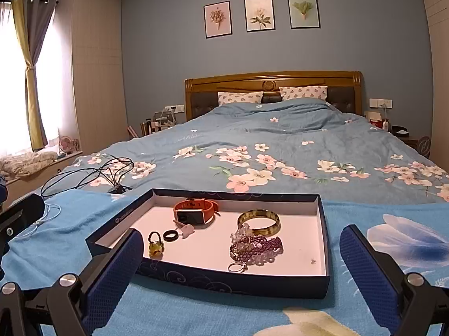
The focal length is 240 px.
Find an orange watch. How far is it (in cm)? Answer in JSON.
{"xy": [195, 210], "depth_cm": 35.3}
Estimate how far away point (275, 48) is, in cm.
219.9
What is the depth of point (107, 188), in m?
0.79
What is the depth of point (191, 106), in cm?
250.8
